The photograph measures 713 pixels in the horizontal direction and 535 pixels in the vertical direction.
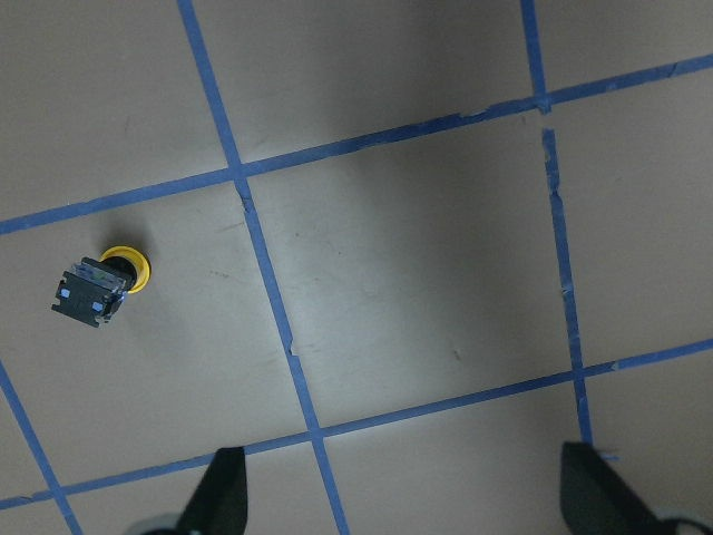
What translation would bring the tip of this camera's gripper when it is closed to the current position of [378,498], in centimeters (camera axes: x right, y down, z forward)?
(0.5, 16.0, 33.1)

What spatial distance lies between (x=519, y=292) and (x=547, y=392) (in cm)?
10.3

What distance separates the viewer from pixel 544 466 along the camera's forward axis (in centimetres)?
49.1

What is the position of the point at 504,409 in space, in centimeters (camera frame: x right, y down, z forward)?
(13.2, 12.8, 47.1)

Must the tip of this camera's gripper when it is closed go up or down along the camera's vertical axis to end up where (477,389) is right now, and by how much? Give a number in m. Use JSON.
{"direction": "down", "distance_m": 0.050}

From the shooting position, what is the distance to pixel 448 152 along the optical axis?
403 millimetres

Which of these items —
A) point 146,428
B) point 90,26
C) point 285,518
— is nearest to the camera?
point 90,26

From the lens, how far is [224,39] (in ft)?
1.219

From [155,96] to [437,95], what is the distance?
0.686 feet

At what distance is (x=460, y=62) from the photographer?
15.16 inches

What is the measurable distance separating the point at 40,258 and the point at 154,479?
22.0cm

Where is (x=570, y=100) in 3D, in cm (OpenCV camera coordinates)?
(16.3, -13.0, 39.7)

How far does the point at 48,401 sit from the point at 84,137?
22.9cm

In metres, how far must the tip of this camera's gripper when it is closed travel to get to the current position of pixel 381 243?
0.272

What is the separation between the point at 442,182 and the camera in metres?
0.410

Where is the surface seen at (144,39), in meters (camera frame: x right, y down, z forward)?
(-0.154, -0.164, 0.368)

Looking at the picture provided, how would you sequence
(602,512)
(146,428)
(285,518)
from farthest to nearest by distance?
(285,518) → (146,428) → (602,512)

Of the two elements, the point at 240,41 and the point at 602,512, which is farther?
the point at 240,41

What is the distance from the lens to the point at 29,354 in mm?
431

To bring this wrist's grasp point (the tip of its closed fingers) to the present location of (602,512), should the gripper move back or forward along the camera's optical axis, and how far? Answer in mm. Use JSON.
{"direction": "back", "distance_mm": 41}

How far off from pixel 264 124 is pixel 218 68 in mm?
50

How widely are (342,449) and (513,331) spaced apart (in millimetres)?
187

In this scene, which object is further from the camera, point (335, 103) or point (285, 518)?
point (285, 518)

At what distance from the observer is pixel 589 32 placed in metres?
0.384

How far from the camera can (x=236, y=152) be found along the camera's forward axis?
0.394m

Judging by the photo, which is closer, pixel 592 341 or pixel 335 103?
pixel 335 103

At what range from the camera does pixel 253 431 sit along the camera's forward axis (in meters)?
0.463
